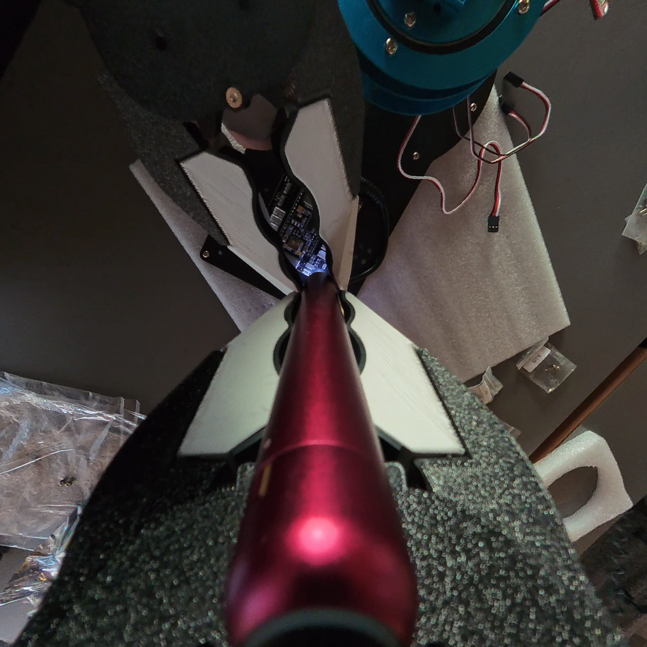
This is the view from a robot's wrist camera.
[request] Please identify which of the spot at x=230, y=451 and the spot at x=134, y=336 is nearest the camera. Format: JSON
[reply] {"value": "spot at x=230, y=451"}
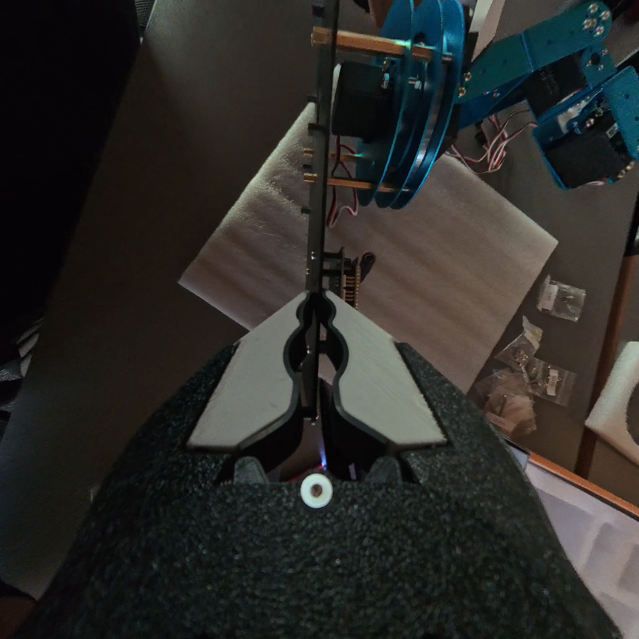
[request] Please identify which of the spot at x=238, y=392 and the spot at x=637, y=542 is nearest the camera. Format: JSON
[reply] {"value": "spot at x=238, y=392"}
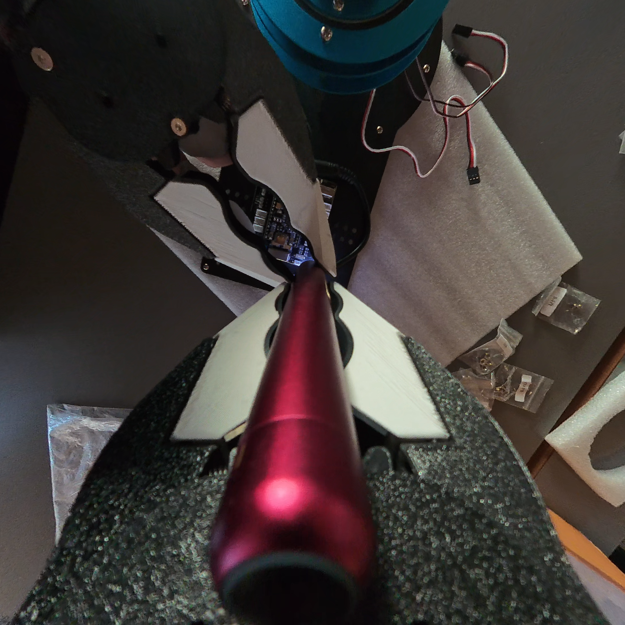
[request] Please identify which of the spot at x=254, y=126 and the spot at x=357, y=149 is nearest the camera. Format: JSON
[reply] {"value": "spot at x=254, y=126"}
